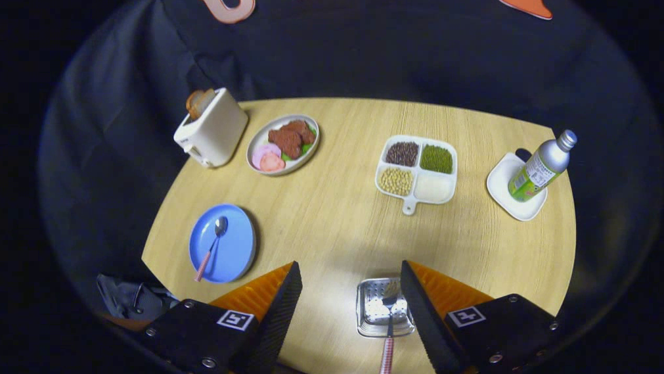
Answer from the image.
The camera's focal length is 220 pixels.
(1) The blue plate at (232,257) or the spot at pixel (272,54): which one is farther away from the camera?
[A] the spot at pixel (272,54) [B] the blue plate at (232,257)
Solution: A
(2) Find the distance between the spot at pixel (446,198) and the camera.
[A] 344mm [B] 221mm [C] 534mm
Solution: A
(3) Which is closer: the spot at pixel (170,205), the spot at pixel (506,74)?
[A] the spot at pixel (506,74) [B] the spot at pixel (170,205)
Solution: A
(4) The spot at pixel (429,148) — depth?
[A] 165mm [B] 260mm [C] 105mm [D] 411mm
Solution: D
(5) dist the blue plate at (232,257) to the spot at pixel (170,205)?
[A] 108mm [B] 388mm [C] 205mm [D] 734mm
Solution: B
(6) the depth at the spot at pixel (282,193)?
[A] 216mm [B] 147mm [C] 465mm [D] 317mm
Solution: C
